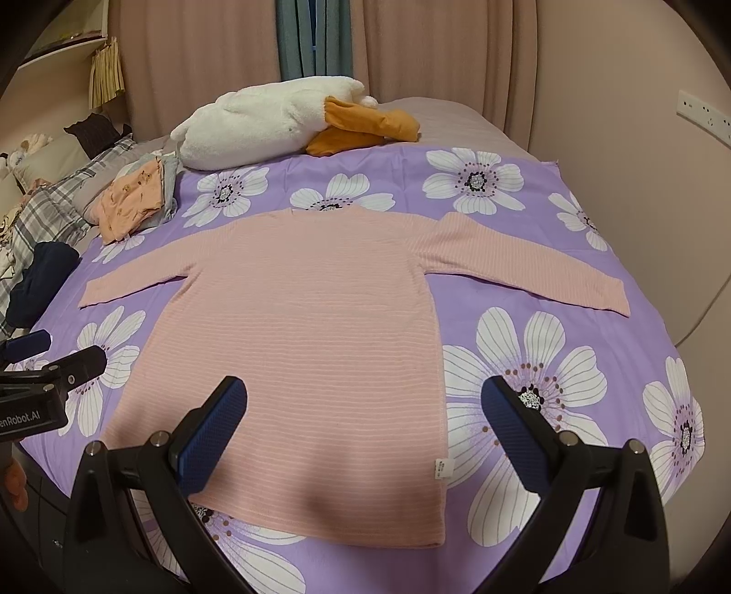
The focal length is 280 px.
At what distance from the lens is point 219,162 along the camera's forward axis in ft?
1.92

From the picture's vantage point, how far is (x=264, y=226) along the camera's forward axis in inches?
18.86

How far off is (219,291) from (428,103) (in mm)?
1119

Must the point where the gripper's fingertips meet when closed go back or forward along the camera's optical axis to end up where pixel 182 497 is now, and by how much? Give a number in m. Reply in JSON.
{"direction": "back", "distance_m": 0.087}

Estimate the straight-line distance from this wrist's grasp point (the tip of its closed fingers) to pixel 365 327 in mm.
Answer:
180

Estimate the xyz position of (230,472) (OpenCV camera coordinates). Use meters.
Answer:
(-0.122, 0.156, 0.196)

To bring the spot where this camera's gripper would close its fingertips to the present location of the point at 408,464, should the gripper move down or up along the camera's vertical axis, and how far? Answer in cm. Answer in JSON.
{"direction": "down", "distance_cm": 10.2}

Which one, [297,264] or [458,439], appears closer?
[458,439]

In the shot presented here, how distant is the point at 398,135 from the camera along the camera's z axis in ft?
2.05

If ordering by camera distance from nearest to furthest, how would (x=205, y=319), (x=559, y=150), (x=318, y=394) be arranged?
(x=318, y=394), (x=205, y=319), (x=559, y=150)

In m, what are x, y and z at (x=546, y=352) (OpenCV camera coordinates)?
(0.205, 0.061, 0.271)

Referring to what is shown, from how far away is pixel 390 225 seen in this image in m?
0.46

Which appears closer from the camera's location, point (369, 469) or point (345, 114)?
point (369, 469)

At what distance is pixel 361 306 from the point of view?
332 millimetres

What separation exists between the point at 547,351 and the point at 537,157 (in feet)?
4.44

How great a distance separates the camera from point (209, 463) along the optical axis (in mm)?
70

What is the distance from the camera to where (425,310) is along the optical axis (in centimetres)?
32.0

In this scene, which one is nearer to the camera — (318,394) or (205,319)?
(318,394)

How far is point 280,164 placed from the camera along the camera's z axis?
0.59m

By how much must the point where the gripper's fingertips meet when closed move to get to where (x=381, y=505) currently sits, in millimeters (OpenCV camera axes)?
(11, 128, 51)

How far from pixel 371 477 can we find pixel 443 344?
157mm

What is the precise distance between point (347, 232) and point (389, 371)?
254mm

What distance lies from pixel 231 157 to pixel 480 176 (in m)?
0.59

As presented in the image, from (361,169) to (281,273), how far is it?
12.69 inches

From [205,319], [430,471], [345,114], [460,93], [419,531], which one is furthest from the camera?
[460,93]

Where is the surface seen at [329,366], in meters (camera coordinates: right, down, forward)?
(-0.037, 0.068, 0.277)

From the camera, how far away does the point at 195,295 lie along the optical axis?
363 mm
